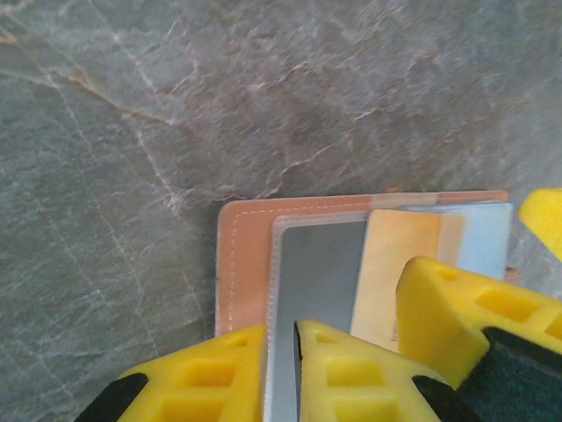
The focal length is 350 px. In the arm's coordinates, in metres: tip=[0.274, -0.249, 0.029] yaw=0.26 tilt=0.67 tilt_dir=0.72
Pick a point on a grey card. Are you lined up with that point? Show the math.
Grey card: pixel (317, 248)
Where the gripper would land if it went straight down: (249, 315)
Error right in the image ~ 0.027 m
Error up in the image ~ 0.018 m
Image right, in the arm's axes = (cos(yaw), sin(yaw)) = (cos(0.26), sin(0.26)) = (0.966, 0.257)
Image up, in the arm's axes = (-sin(yaw), cos(yaw)) = (-0.257, 0.966)
Move = error right * image right + error up * image up = 0.027 * (0.966, 0.257) + 0.018 * (-0.257, 0.966) = (0.021, 0.024) m
Goal = tip + move = (0.274, -0.249) + (0.021, 0.024) = (0.295, -0.225) m
Length of the move = sqrt(0.021**2 + 0.024**2) = 0.032 m
Lined up (within 0.02 m)? 0.032 >= 0.02, so no
